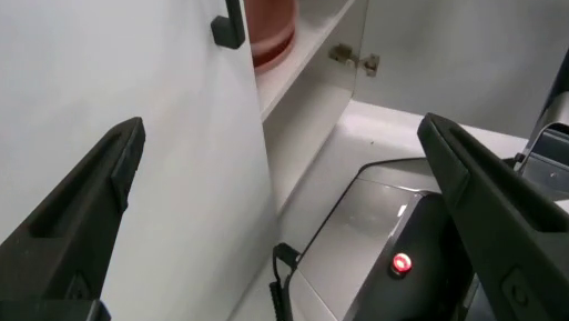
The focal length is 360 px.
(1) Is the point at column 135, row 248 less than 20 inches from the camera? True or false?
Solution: True
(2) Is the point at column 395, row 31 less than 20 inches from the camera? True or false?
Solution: False
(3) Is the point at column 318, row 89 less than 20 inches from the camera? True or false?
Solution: False
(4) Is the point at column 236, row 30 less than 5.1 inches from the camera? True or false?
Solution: False
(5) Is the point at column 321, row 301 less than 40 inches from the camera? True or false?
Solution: True
